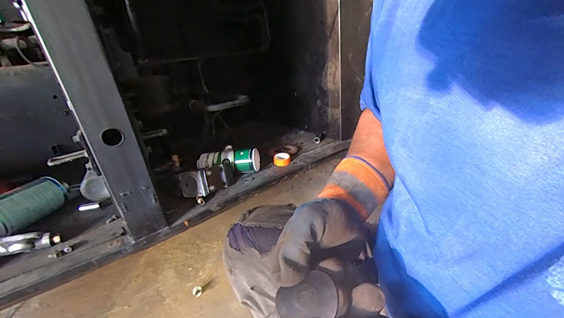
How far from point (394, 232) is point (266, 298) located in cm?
20.9

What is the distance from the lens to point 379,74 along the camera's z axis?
256 mm

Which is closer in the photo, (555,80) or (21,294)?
(555,80)

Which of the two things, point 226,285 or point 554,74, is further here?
point 226,285

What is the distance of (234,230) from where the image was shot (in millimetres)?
383

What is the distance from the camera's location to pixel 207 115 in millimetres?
991

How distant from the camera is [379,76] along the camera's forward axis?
258 mm

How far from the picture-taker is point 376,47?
250mm

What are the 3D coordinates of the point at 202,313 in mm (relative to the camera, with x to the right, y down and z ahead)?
(-241, 466, 756)

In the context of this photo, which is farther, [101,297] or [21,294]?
[101,297]

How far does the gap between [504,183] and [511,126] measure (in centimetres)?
3.6

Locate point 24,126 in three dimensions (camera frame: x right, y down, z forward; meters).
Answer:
(-0.906, -0.115, 0.878)

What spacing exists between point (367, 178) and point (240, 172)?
45.7 cm

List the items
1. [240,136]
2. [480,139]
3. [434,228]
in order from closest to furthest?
[480,139]
[434,228]
[240,136]

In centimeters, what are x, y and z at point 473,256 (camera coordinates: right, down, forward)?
(13.0, 6.6, 16.9)

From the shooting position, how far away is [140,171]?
45.7 centimetres

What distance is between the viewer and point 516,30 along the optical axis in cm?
13.1

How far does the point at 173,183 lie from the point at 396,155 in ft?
1.85

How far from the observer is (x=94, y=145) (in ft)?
1.32

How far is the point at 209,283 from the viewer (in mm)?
847

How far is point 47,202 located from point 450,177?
2.662ft

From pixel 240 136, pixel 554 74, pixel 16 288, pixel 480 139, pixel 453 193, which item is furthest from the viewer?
pixel 240 136

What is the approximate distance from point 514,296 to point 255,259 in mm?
286
